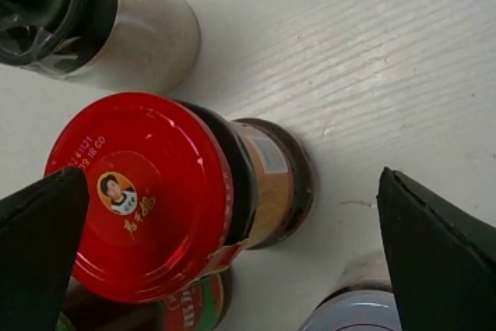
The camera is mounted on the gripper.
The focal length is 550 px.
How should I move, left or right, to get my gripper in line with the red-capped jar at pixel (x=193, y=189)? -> Left.
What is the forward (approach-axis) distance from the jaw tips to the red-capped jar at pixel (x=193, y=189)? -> Around 0.5 centimeters.
